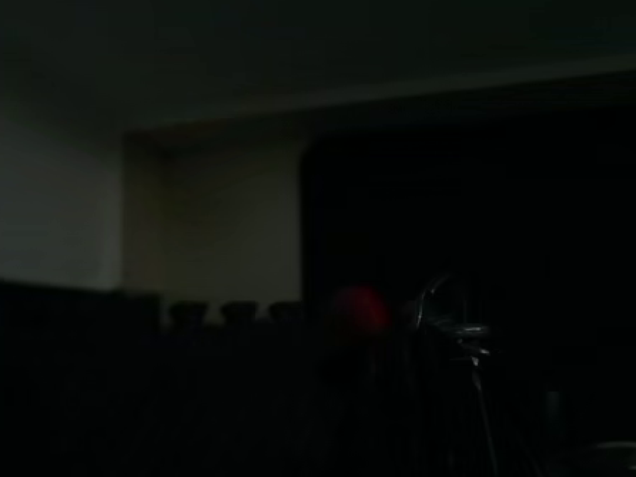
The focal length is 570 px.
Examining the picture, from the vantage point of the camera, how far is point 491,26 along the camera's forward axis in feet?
1.527

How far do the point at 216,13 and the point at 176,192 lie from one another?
0.345 meters

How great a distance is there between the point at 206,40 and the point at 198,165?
279 mm

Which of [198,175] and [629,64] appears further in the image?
[198,175]

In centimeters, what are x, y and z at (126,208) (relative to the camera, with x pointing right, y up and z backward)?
(-22.2, 3.4, -69.2)

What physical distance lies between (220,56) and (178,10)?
0.079 metres

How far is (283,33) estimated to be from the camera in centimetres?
49.0

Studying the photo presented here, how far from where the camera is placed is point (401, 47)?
509 millimetres

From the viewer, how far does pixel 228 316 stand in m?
0.555

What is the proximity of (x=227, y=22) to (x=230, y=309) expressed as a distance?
25.6 cm

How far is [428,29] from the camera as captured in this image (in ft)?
1.561

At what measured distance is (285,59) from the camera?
1.763 ft

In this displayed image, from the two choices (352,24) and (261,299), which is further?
(261,299)

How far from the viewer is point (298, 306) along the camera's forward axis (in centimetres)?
60.5

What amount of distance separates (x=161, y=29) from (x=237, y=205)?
0.283 meters

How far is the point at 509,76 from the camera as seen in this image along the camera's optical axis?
1.810ft

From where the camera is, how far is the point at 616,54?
502mm

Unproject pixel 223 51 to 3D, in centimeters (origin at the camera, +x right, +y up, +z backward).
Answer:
(-8.2, 16.4, -52.6)

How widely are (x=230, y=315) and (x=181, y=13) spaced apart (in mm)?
266

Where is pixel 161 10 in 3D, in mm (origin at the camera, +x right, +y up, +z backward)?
(-118, 173, -458)

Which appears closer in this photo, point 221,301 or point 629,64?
point 629,64
